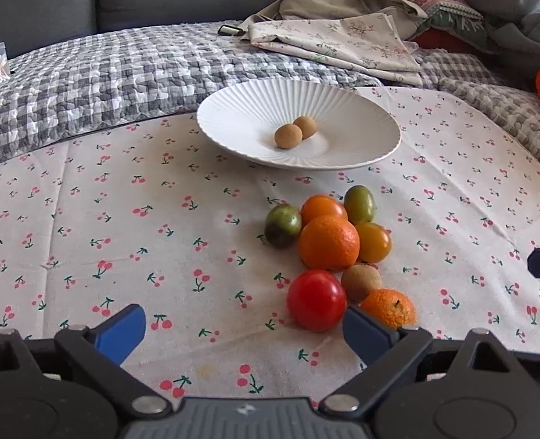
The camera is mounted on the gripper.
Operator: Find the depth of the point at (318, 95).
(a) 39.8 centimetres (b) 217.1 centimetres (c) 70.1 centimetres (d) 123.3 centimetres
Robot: a
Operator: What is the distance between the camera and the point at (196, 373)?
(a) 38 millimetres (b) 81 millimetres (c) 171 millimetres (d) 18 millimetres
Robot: c
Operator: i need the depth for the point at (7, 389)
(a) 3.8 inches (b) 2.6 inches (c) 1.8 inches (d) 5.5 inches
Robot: c
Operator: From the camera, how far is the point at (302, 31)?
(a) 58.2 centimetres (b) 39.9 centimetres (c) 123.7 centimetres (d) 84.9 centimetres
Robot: a
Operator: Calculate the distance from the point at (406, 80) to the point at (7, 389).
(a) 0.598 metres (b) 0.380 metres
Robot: a
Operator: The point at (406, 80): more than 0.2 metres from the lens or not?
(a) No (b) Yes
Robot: b
